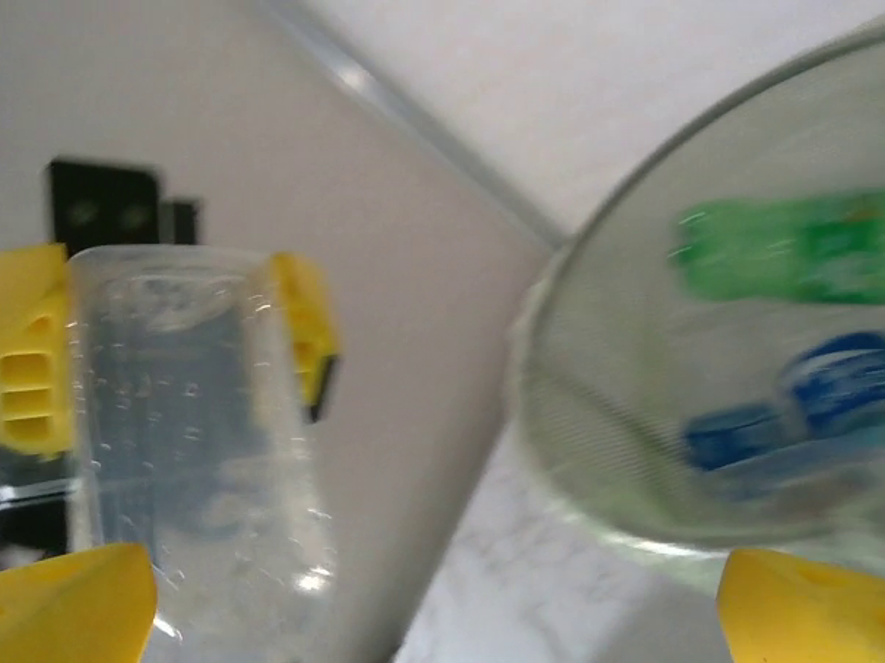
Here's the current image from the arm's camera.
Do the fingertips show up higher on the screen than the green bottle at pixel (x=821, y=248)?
no
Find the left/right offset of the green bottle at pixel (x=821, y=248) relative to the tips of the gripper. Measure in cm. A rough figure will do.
20 centimeters to the right
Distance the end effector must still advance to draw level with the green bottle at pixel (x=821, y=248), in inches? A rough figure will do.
9 inches
